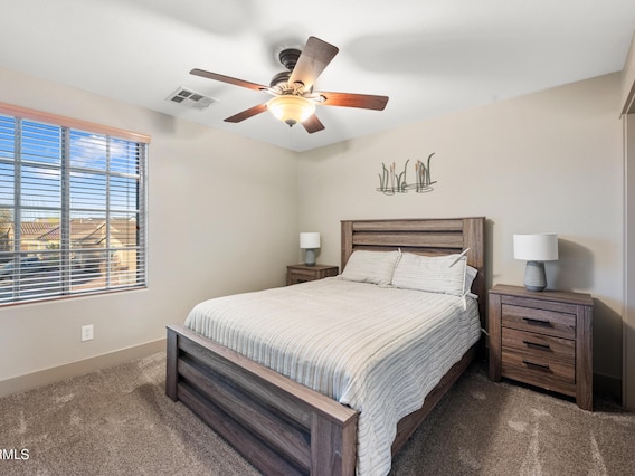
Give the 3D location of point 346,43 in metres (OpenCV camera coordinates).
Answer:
(0.18, -1.28, 1.98)

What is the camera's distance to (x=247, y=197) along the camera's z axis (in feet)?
12.7

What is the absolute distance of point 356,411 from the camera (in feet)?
4.04

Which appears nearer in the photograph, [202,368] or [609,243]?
[202,368]

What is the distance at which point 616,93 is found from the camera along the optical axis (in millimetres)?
2399

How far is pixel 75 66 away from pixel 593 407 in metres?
4.47

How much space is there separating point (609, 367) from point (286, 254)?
136 inches

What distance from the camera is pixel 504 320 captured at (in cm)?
246

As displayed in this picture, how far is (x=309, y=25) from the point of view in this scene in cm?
180

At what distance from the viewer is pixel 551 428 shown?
6.28 ft

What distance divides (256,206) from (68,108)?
6.89 feet

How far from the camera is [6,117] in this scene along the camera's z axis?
2.22 metres

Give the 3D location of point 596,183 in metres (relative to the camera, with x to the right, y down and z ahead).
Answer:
(2.21, -0.43, 2.47)

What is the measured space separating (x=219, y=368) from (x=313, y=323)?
2.08 feet

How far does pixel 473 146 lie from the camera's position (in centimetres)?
304

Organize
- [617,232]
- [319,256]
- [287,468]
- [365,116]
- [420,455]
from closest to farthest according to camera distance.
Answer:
[287,468], [420,455], [617,232], [365,116], [319,256]

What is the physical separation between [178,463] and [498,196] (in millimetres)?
3210

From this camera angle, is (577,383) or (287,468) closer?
(287,468)

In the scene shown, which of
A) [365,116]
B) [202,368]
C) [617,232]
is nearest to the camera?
[202,368]

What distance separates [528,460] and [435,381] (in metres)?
0.56

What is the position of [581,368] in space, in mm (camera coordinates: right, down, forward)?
(1813, 895, 2132)

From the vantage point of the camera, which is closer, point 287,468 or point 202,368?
point 287,468

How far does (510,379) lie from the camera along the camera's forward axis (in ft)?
8.19
